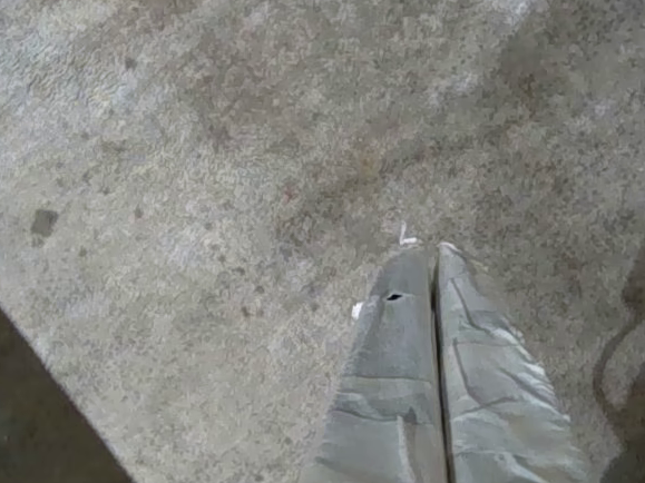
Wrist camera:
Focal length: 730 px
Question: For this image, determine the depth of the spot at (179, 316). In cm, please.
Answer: Approximately 56.2 cm.

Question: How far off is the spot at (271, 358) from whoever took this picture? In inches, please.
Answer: Approximately 21.8 in.

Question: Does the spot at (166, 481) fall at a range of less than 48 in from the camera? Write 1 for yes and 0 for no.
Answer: 1

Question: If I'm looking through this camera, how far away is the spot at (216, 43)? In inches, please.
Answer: Approximately 22.2 in.

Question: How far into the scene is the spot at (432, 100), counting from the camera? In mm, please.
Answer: Approximately 548 mm.

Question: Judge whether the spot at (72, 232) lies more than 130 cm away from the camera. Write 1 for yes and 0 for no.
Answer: 0

